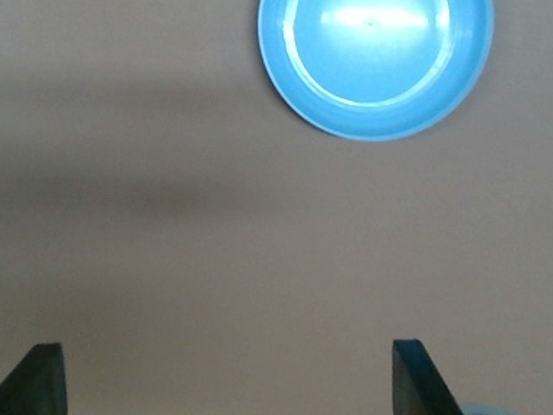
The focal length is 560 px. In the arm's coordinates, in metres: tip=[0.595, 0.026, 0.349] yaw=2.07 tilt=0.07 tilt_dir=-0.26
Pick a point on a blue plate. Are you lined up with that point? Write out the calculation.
Blue plate: pixel (376, 20)
Going straight down, the gripper lands at: (269, 147)
Error right in the image ≈ 0.095 m
Error up in the image ≈ 0.112 m
Image right, in the arm's axes = (cos(yaw), sin(yaw)) = (cos(2.07), sin(2.07)) = (-0.479, 0.878)
Image up, in the arm's axes = (-sin(yaw), cos(yaw)) = (-0.878, -0.479)
Move = error right × image right + error up × image up = 0.095 × (-0.479, 0.878) + 0.112 × (-0.878, -0.479) = (-0.144, 0.030) m
Goal = tip + move = (0.595, 0.026) + (-0.144, 0.030) = (0.451, 0.056) m
Distance to move = √((-0.144)² + 0.030²) = 0.147 m
Lined up (within 0.02 m)? 0.147 ≥ 0.02, so no
